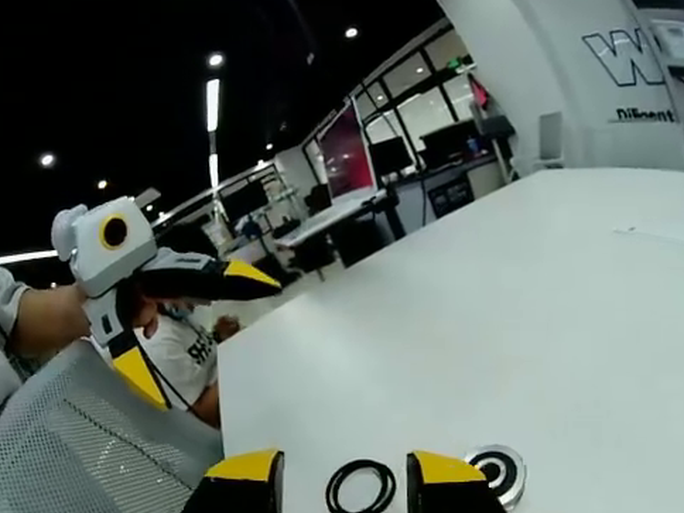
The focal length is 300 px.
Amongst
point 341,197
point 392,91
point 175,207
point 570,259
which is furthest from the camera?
point 175,207

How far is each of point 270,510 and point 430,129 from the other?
14.670ft

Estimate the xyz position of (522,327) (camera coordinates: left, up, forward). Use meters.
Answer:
(-0.168, -0.060, 0.235)

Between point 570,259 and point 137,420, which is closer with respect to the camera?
point 137,420

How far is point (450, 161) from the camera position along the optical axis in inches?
89.58

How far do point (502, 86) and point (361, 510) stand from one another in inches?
107.24

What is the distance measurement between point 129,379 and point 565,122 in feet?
7.955

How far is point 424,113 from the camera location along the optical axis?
383.9cm

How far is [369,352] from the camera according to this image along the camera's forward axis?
0.306 meters

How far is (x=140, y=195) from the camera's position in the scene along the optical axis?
382.1 cm

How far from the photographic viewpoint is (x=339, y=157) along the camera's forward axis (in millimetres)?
818

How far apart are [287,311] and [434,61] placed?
13.239 ft

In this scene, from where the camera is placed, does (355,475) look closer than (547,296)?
Yes

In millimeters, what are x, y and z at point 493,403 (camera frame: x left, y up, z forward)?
(-110, -101, 174)

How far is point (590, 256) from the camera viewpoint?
0.934 feet

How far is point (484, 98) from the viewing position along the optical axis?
2.029 metres

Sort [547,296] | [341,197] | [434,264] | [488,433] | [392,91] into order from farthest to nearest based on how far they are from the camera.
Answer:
[392,91] → [341,197] → [434,264] → [547,296] → [488,433]

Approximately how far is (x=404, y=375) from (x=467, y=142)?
8.966 ft

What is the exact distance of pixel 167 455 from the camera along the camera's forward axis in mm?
197

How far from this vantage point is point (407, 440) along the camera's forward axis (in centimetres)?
17.7

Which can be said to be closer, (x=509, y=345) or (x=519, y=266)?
(x=509, y=345)

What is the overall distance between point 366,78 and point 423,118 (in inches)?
41.97

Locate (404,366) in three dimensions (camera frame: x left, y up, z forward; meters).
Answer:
(-0.059, -0.101, 0.259)
